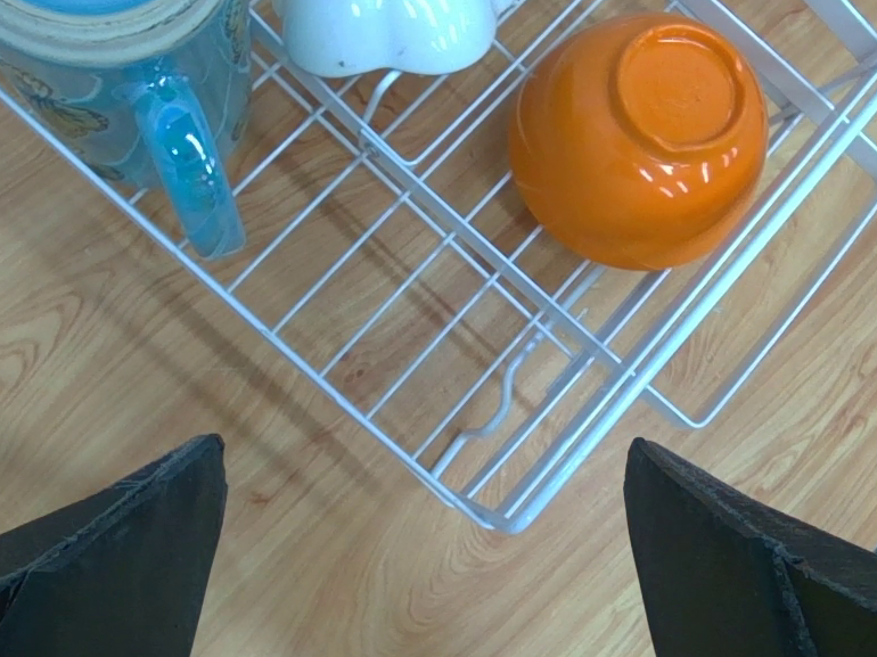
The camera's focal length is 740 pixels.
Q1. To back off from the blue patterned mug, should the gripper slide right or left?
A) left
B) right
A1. B) right

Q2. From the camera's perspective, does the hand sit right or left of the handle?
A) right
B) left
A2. A) right

